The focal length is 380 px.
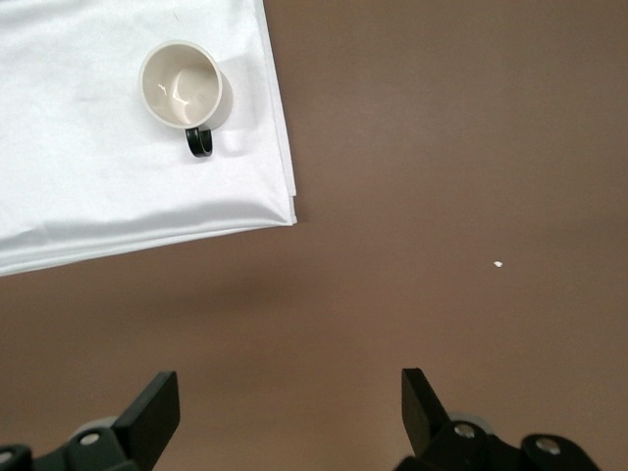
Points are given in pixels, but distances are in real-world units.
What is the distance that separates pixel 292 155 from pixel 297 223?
9.5 centimetres

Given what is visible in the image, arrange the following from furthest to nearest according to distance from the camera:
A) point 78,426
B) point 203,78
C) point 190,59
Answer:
point 78,426 → point 203,78 → point 190,59

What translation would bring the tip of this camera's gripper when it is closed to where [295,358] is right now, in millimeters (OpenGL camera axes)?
(-20, -126, -414)

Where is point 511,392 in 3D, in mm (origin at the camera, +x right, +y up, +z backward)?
(307, -244, -592)

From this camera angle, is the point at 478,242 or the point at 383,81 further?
the point at 478,242

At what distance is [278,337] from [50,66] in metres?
0.483

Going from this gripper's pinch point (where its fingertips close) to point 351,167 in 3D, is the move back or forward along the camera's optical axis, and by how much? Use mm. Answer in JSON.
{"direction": "forward", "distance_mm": 365}

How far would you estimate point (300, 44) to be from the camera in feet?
1.641

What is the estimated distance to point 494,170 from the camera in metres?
0.531

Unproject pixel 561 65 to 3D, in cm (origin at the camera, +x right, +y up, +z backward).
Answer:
(33.1, 23.2, -50.7)

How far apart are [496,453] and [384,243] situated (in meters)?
0.454

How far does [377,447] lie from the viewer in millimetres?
607

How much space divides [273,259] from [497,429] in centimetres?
45.1

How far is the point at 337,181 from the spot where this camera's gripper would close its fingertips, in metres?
0.395

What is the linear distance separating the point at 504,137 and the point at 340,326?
355 mm

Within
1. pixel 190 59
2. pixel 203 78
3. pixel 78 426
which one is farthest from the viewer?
pixel 78 426

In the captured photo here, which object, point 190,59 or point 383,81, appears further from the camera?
point 383,81

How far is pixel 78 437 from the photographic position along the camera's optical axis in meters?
0.105

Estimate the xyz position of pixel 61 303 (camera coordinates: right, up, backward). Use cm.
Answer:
(-37.9, -9.9, -55.8)

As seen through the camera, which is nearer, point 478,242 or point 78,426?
point 478,242

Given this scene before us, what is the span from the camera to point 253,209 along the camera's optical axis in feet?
1.730

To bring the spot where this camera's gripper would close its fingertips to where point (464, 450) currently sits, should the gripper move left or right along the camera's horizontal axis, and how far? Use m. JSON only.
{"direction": "right", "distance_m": 0.049}

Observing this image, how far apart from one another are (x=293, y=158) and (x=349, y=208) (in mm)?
105

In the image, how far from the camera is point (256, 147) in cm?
51.6

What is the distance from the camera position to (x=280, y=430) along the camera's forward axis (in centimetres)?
60.0

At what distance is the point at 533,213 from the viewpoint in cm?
54.3

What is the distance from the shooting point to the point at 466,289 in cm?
56.2
